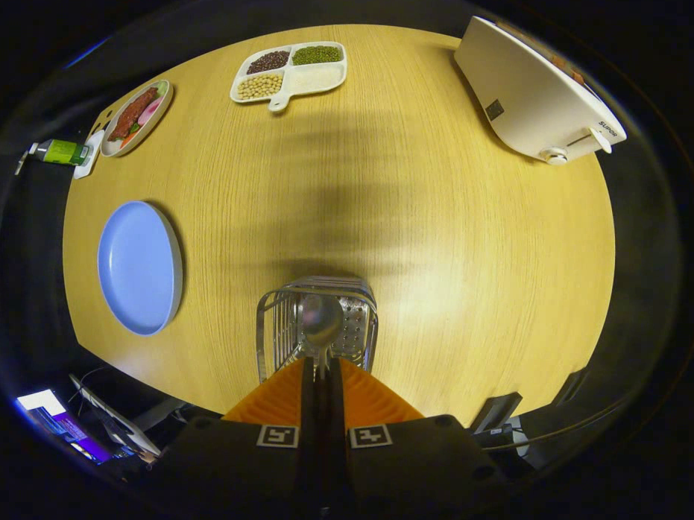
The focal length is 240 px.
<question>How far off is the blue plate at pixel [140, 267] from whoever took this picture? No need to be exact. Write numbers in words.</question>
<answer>Two hundred sixty millimetres.</answer>
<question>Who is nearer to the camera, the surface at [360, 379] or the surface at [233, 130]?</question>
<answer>The surface at [360, 379].</answer>
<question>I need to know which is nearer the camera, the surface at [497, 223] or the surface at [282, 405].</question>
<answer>The surface at [282, 405].</answer>
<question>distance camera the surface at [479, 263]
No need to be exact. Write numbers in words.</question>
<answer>Two hundred thirty-two millimetres.</answer>
